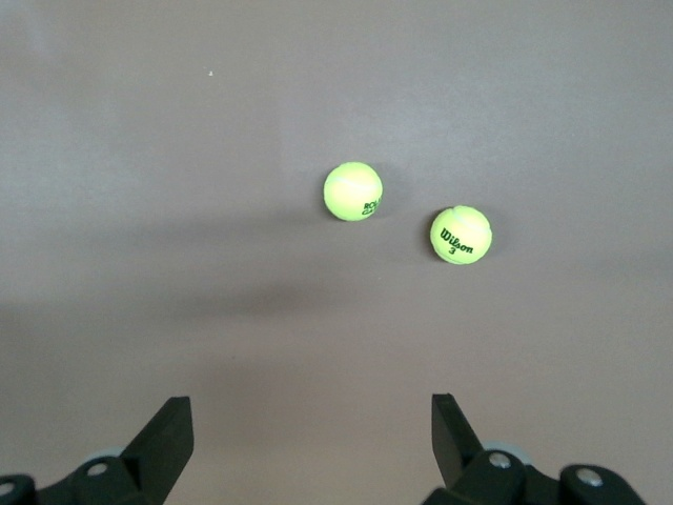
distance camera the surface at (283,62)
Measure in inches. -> 18.8 inches
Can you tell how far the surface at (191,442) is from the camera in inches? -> 5.9 inches
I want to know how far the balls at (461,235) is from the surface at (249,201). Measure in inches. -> 10.2 inches
